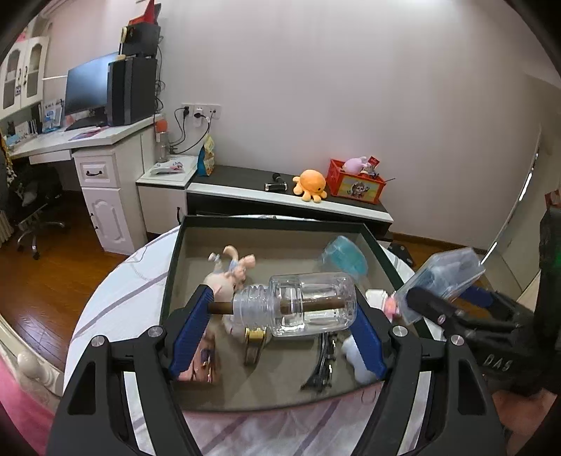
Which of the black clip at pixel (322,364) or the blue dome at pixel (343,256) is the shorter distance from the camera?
black clip
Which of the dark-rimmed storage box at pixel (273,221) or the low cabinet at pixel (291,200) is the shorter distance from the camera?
dark-rimmed storage box
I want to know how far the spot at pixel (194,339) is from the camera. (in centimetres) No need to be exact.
8
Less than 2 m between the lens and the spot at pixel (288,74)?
yes
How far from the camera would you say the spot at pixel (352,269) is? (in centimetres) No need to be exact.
28
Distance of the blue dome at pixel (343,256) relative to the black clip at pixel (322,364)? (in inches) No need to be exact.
6
